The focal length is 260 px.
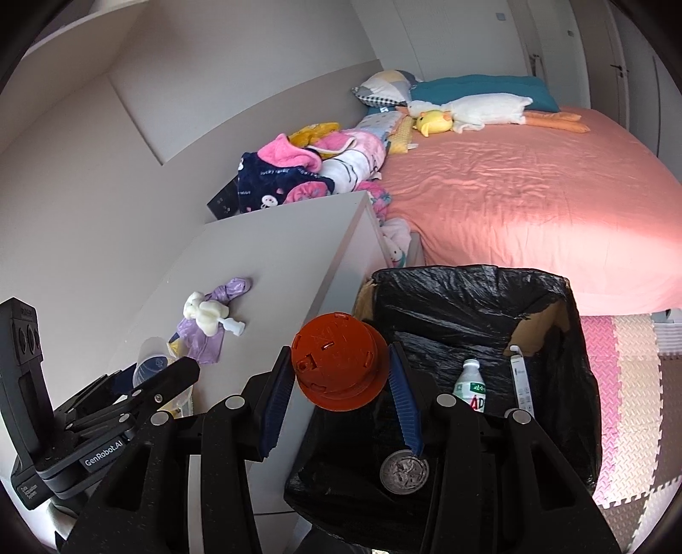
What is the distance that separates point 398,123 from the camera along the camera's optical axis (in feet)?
4.11

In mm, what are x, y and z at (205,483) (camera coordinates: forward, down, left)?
(41, 44, 31)

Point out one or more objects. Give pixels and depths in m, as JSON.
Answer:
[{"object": "white carton", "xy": [521, 379], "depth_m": 0.358}, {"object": "small bottle", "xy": [469, 386], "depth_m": 0.389}, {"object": "round metal lid", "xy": [404, 471], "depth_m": 0.351}, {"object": "orange-red pot", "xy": [339, 362], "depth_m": 0.100}]

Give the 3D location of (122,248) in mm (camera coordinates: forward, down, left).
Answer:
(451, -90, 513)

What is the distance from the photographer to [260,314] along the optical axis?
1.043 feet

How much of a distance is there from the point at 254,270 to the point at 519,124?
1.52 meters

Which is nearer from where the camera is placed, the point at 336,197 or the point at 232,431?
the point at 232,431

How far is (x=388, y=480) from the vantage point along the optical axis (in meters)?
0.34

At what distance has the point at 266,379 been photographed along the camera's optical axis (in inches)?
3.55

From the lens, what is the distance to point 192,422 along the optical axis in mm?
68

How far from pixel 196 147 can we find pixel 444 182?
0.83 metres

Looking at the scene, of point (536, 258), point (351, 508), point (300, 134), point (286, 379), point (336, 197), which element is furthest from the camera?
point (300, 134)

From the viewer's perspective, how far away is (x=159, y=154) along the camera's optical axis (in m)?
0.50

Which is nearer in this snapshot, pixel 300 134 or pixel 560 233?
pixel 560 233

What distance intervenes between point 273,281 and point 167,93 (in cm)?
67.3

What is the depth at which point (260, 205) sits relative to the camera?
0.67 metres

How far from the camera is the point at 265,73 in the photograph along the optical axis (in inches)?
30.07

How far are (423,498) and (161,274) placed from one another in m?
0.75
